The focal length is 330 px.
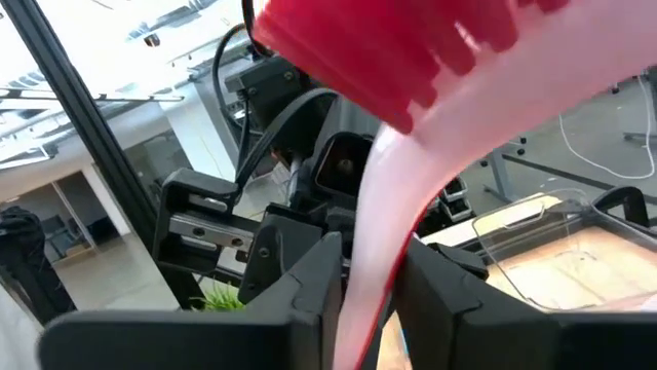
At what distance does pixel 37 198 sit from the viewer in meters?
4.432

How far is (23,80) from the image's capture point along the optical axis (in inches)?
130.00

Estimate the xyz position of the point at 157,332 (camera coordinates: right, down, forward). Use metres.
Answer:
(-0.018, 0.015, 0.034)

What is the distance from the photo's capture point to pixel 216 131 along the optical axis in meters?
4.922

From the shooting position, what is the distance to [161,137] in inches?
185.61

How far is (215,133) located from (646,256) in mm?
5034

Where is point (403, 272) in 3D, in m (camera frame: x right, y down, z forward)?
(0.020, 0.023, 0.087)

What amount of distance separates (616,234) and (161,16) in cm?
466.0

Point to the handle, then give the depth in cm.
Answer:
(369, 258), 8.7 cm

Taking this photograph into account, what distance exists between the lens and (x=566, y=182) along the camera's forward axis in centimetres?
244.7

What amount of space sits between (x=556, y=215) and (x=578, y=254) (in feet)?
0.304

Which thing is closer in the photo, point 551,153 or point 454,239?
point 454,239

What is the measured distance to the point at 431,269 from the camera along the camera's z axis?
0.249 feet

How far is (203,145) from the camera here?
16.071ft

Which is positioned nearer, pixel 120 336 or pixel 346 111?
pixel 120 336

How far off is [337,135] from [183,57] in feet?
17.256

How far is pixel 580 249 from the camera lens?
21.25 inches

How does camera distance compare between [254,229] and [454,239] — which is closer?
[254,229]
